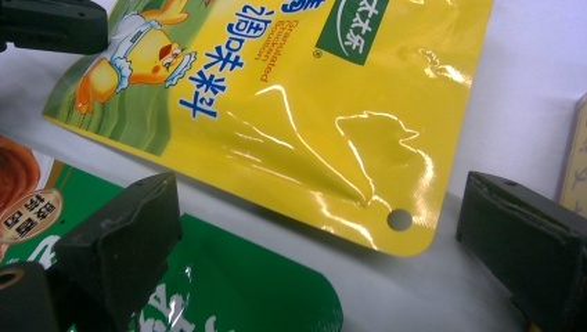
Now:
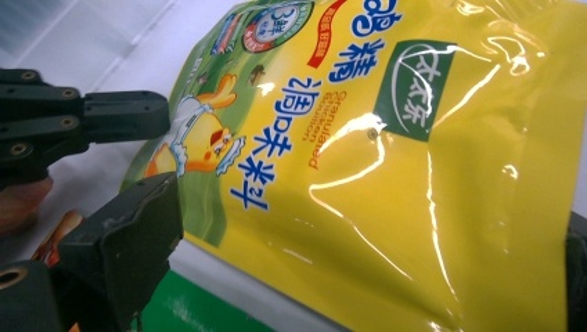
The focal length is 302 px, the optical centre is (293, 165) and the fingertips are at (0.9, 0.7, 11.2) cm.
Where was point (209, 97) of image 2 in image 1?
[156, 13]
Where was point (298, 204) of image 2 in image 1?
[247, 111]
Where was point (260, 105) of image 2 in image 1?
[212, 26]
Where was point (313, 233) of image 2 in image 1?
[257, 136]
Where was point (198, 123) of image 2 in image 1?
[145, 39]
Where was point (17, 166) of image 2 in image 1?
out of view
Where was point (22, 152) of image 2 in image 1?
out of view
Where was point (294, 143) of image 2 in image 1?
[246, 61]
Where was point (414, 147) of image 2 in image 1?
[352, 68]
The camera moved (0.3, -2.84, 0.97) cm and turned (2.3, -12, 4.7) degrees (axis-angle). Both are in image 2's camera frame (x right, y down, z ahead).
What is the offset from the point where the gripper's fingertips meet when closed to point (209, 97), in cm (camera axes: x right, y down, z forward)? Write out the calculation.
In image 1: (156, 13)
Lens distortion: small
Corrected for the turn = (156, 13) rotated by (-2.3, 12, -4.7) degrees = (218, 46)
Shift in y = 46 - 97 = -51 px
Pixels from centre = 46 - 165 = -119 px
Depth = (focal length · move down - pixels from centre · move ahead) / shift = (302 · (-2.84) - (-119) · 0.97) / (-51) = (-857.68 - (-115.43)) / (-51) = -742.25 / (-51) = 14.6 cm
Right of the camera = (x - centre x) · depth / focal length = (209 - 293) · 14.6 / 302 = -4.1 cm
Down from the camera = (y - centre y) · depth / focal length = (97 - 165) · 14.6 / 302 = -3.3 cm
Offset = (right, down, depth) - fingertips = (-4.1, -3.3, 14.6) - (0.9, 0.7, 11.2) = (-5.0, -4.0, 3.4) cm
Would the fingertips close on that exact spot? no
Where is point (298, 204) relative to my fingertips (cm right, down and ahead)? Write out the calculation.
In image 1: (247, 111)
Lens distortion: small
Corrected for the turn = (247, 111) rotated by (-2.3, 12, -4.7) degrees = (307, 125)
Shift in y = 125 - 204 = -79 px
Pixels from centre = 125 - 165 = -40 px
Depth = (focal length · move down - pixels from centre · move ahead) / shift = (302 · (-2.84) - (-40) · 0.97) / (-79) = (-857.68 - (-38.8)) / (-79) = -818.88 / (-79) = 10.4 cm
Right of the camera = (x - centre x) · depth / focal length = (298 - 293) · 10.4 / 302 = 0.2 cm
Down from the camera = (y - centre y) · depth / focal length = (204 - 165) · 10.4 / 302 = 1.3 cm
Offset = (right, down, depth) - fingertips = (0.2, 1.3, 10.4) - (0.9, 0.7, 11.2) = (-0.7, 0.6, -0.8) cm
Would the fingertips close on that exact spot? yes
